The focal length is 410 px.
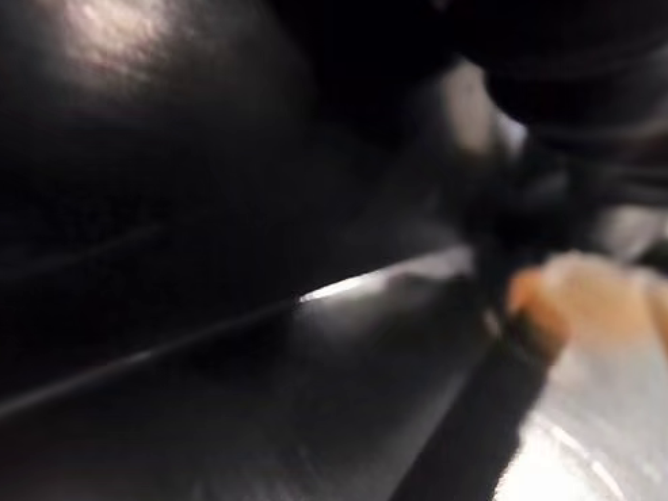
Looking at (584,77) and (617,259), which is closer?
(584,77)

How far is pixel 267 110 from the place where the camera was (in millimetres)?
72

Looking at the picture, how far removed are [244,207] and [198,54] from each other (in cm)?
2.4

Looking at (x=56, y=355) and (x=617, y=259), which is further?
(x=617, y=259)

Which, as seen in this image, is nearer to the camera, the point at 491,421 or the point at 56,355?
the point at 56,355

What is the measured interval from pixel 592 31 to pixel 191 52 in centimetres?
5.2

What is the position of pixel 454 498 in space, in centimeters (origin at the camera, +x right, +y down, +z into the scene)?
(2.0, 4.0, 6.5)

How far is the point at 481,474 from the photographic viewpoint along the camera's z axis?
70 millimetres

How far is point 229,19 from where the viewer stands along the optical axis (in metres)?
0.064

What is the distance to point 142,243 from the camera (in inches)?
2.43

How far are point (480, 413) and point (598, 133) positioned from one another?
5.5 centimetres

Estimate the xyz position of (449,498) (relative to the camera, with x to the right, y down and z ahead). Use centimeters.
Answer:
(1.9, 4.0, 6.4)

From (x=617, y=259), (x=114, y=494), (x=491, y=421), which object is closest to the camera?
(x=114, y=494)

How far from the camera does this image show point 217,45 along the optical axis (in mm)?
64

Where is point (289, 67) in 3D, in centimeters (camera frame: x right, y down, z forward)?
(-0.8, -3.1, 7.1)

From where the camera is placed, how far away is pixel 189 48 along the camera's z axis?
62 mm

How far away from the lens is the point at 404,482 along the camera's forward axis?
0.209 ft

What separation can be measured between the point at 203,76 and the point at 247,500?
0.201 feet

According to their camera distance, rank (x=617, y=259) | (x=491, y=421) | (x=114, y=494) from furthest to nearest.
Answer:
(x=617, y=259)
(x=491, y=421)
(x=114, y=494)

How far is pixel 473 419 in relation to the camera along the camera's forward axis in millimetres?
80

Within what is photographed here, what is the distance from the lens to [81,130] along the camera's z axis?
2.17 inches
